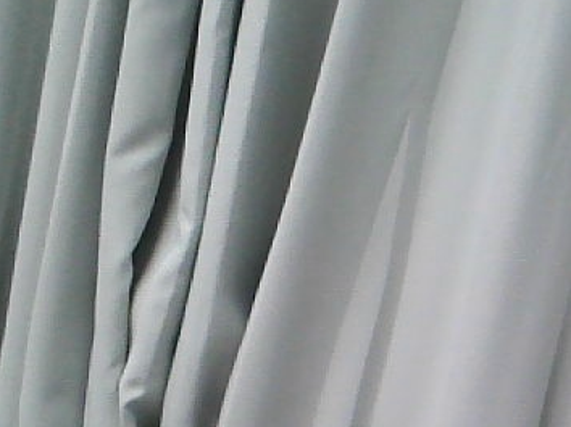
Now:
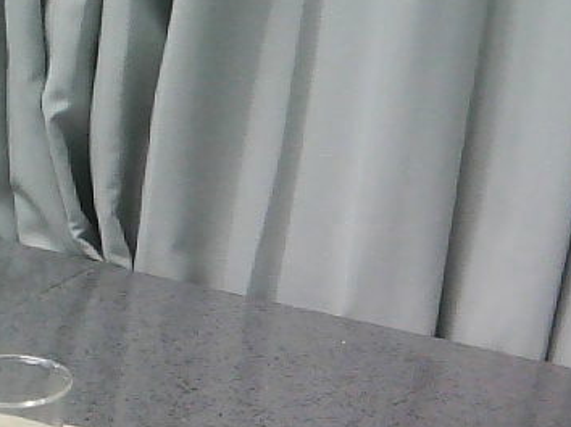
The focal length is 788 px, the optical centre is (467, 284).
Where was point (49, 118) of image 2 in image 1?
[123, 403]
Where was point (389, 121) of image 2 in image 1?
[458, 426]
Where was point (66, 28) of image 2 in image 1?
[150, 321]
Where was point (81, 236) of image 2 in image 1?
out of view
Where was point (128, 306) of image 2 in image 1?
out of view
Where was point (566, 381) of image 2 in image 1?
out of view
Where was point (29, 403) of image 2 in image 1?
out of view
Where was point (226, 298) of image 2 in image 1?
out of view
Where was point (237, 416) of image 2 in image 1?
out of view
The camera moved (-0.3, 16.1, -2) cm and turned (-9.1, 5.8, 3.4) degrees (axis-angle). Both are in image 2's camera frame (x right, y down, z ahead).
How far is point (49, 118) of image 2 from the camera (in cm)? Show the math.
Match in image 1: (123, 403)
Lens distortion: small
Without the rotation = (123, 403) rotated by (9.1, -5.8, -3.4) degrees = (33, 303)
Shift in y = 303 - 118 = 185 px
Pixels from centre = 303 - 284 = 19 px
Depth = (focal length · move down - pixels from centre · move ahead) / shift = (788 · 16.1 - 19 · (-2)) / 185 = (12686.8 - (-38)) / 185 = 12724.8 / 185 = 68.8 cm
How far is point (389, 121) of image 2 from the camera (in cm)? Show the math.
Match in image 1: (458, 426)
Lens distortion: small
Without the rotation = (458, 426) rotated by (9.1, -5.8, -3.4) degrees = (383, 302)
Shift in y = 302 - 121 = 181 px
Pixels from centre = 302 - 284 = 18 px
Depth = (focal length · move down - pixels from centre · move ahead) / shift = (788 · 16.1 - 18 · (-2)) / 181 = (12686.8 - (-36)) / 181 = 12722.8 / 181 = 70.3 cm
